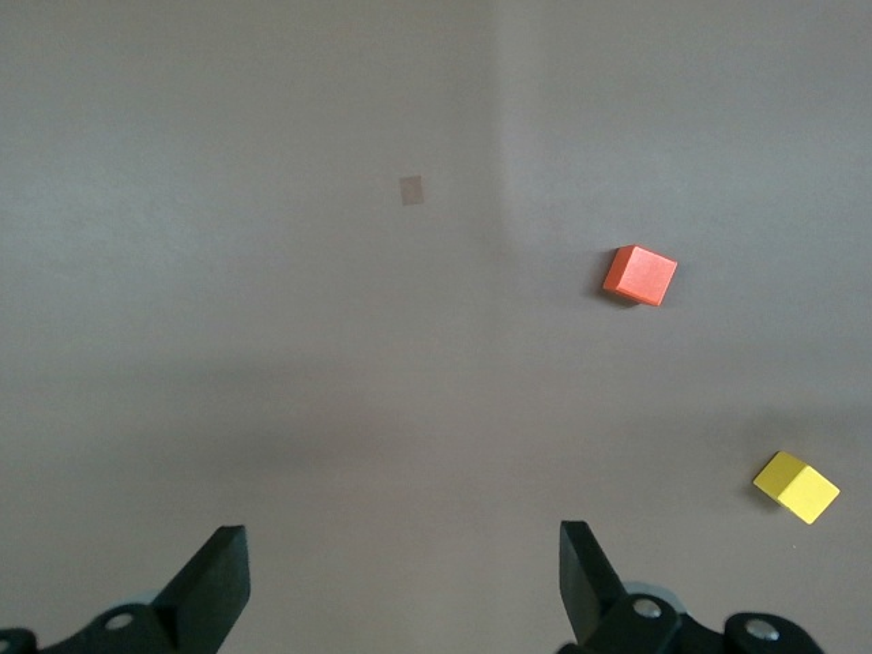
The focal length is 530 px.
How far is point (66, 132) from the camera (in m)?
0.562
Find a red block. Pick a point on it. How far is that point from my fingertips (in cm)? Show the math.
Where the fingertips would meet: at (407, 532), depth ≈ 16.4 cm
Red block: at (641, 275), depth ≈ 54.2 cm
Ahead = object depth - fingertip depth = 54.2 - 16.4 = 37.8 cm
Right of the fingertips ≈ 21.7 cm
Down from the fingertips ≈ -12.1 cm
Straight-line distance = √(ahead² + right² + down²) = √(37.8² + 21.7² + (-12.1)²) = 45.2 cm
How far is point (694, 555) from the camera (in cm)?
62.8
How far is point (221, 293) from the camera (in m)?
0.584
